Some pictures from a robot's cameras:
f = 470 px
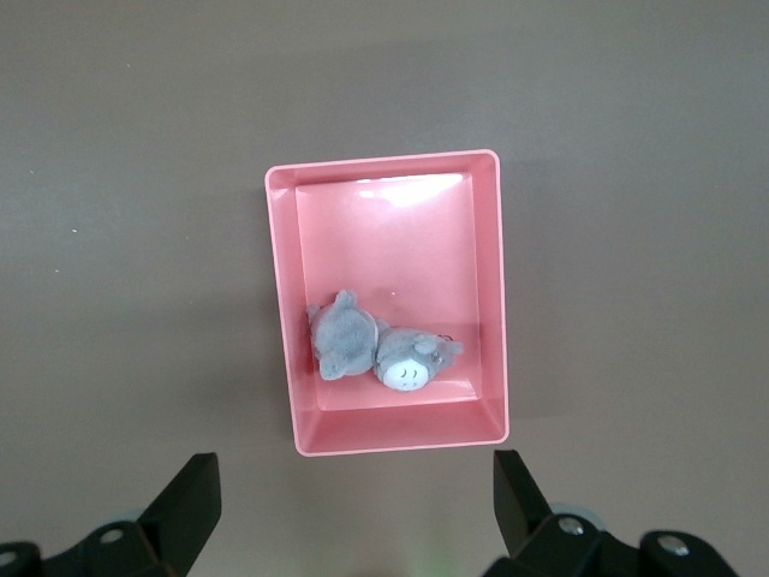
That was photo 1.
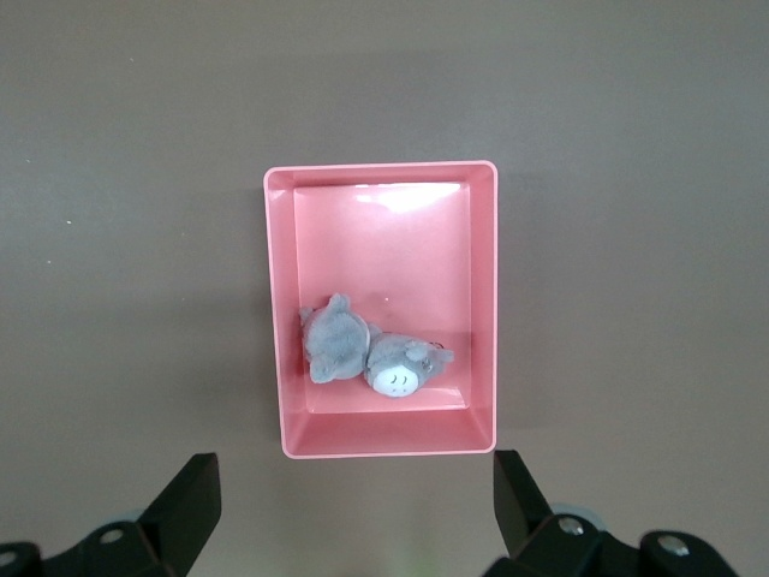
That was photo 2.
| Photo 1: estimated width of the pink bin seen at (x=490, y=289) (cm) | 24.5 |
